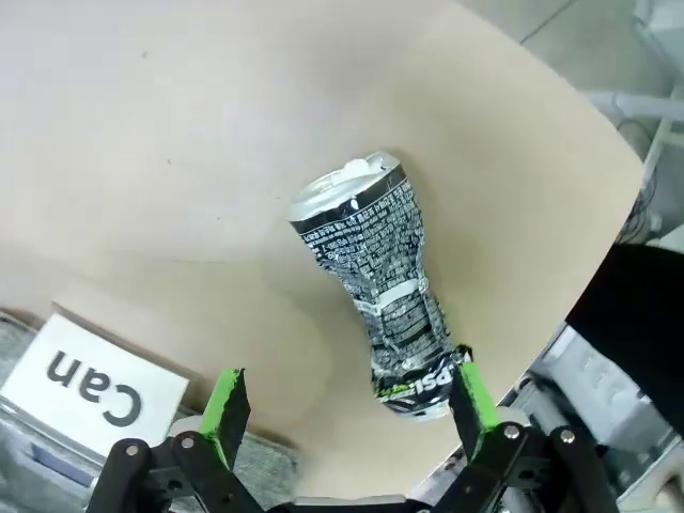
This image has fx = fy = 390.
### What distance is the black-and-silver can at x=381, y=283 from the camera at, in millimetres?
Maybe 168 mm.

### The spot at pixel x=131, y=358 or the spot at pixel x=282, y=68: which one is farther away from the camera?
The spot at pixel x=131, y=358 is farther.

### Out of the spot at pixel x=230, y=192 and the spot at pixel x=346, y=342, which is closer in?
The spot at pixel x=230, y=192 is in front.

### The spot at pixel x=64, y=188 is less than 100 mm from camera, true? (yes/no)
No.

